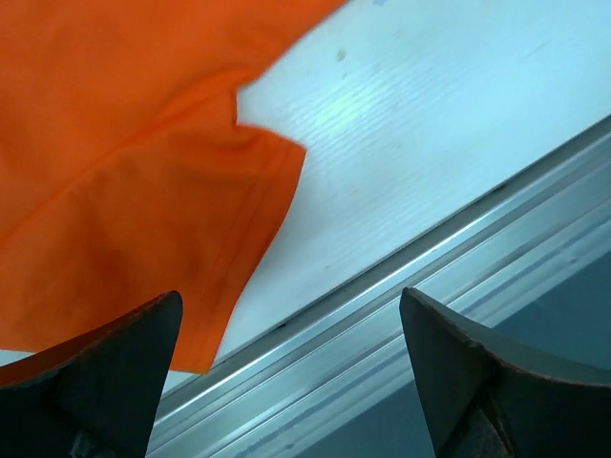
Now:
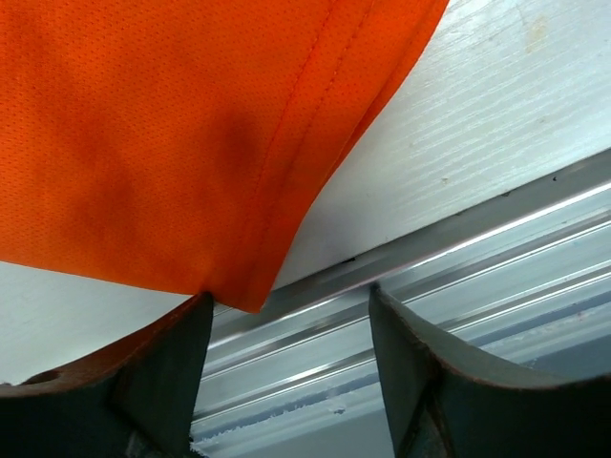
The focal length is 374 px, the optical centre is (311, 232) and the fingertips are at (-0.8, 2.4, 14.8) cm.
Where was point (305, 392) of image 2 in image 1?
[260, 434]
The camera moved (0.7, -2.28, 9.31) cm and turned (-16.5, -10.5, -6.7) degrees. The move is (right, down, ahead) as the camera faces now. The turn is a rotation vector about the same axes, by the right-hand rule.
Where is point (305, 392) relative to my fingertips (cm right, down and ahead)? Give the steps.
Match in image 1: (260, 434)
Lens distortion: small
Corrected for the turn = (260, 434) rotated by (16.5, 10.5, 6.7) degrees = (316, 307)
Disparity in y = 307 - 392 = -85 px
Pixels from centre = 307 - 232 = 75 px
Depth = (focal length * move down - pixels from centre * move ahead) / disparity = (374 * (-2.28) - 75 * 9.31) / (-85) = (-852.72 - 698.25) / (-85) = -1550.97 / (-85) = 18.2 cm
Right of the camera = (x - centre x) * depth / focal length = (305 - 311) * 18.2 / 374 = -0.3 cm
Down from the camera = (y - centre y) * depth / focal length = (392 - 232) * 18.2 / 374 = 7.8 cm
Offset = (right, down, depth) - fingertips = (-0.3, 7.8, 18.2) - (-0.8, 2.4, 14.8) = (0.5, 5.4, 3.4) cm
Is that point where the fingertips would close? no
